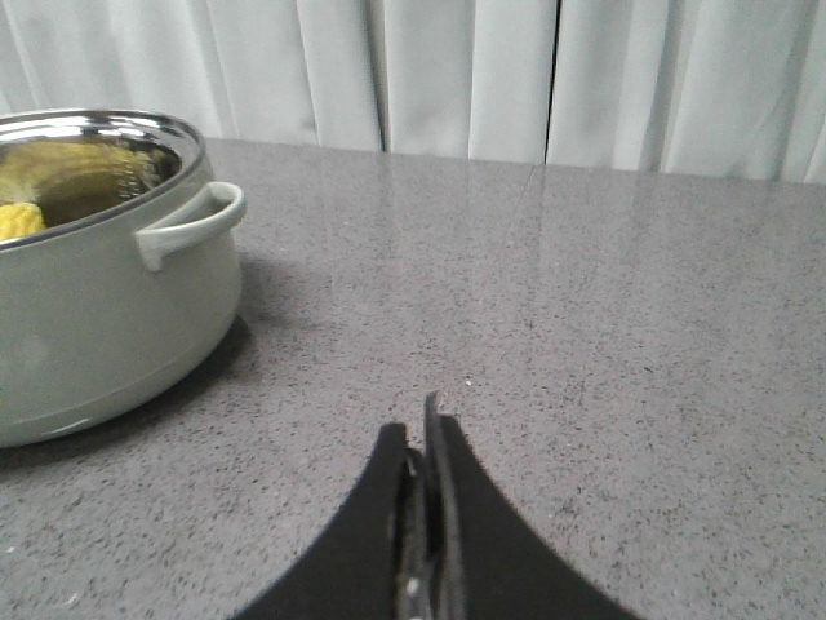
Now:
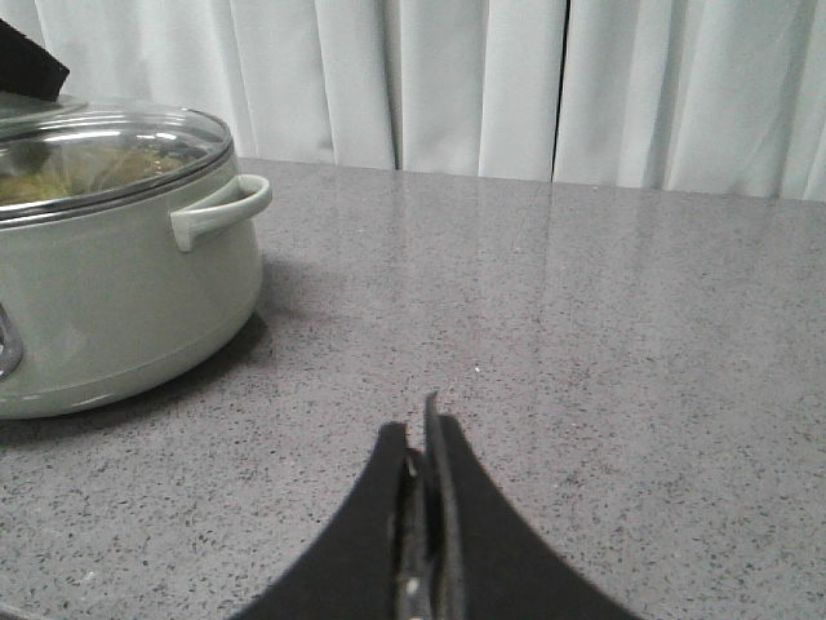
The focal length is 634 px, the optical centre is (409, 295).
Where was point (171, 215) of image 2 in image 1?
[137, 234]
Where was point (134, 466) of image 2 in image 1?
[110, 499]
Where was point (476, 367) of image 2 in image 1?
[468, 380]
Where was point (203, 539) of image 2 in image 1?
[182, 582]
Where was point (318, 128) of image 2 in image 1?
[299, 107]
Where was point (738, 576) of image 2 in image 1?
[740, 616]
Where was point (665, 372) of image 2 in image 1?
[663, 384]
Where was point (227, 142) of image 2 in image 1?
[199, 146]
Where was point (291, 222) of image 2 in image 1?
[273, 213]
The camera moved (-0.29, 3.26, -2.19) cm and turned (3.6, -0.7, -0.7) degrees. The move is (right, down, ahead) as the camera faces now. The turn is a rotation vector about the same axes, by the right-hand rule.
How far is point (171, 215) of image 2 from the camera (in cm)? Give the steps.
In image 1: (137, 234)
Lens distortion: small
Corrected for the turn = (137, 234) rotated by (-3.6, 0.7, 0.7) degrees = (148, 271)
Disparity in y = 271 − 215 = 56 px
Pixels from centre = 271 − 295 = -24 px
Depth = (focal length × move down − pixels from centre × move ahead) / disparity = (634 × 3.26 − (-24) × (-2.19)) / 56 = (2066.84 − 52.56) / 56 = 2014.28 / 56 = 36.0 cm
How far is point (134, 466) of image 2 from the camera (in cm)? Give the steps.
In image 1: (110, 499)
Lens distortion: small
Corrected for the turn = (110, 499) rotated by (-3.6, 0.7, 0.7) degrees = (110, 539)
Disparity in y = 539 − 466 = 73 px
Pixels from centre = 539 − 295 = 244 px
Depth = (focal length × move down − pixels from centre × move ahead) / disparity = (634 × 3.26 − 244 × (-2.19)) / 73 = (2066.84 − (-534.36)) / 73 = 2601.2 / 73 = 35.6 cm
